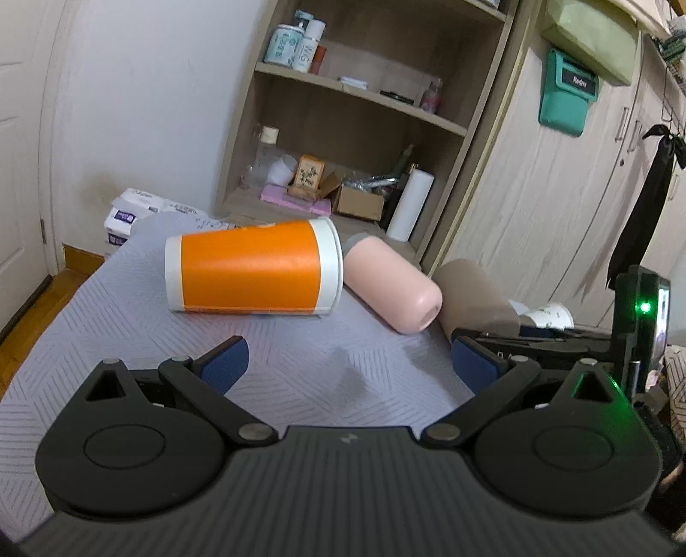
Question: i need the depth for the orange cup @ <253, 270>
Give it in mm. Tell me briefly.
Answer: Seen from the camera, the orange cup @ <253, 270> lies at a depth of 230 millimeters.

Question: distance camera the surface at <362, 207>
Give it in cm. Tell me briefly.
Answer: From the lens, the surface at <362, 207> is about 79.9 centimeters away.

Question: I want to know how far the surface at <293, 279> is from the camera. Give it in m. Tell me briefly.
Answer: The surface at <293, 279> is at a depth of 0.241 meters.

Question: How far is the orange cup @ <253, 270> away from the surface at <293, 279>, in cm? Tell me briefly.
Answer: The estimated distance from the surface at <293, 279> to the orange cup @ <253, 270> is 3.2 centimeters.

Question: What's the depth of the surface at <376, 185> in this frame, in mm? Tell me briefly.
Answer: In this image, the depth of the surface at <376, 185> is roughly 858 millimeters.

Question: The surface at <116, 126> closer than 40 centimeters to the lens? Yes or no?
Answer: No.

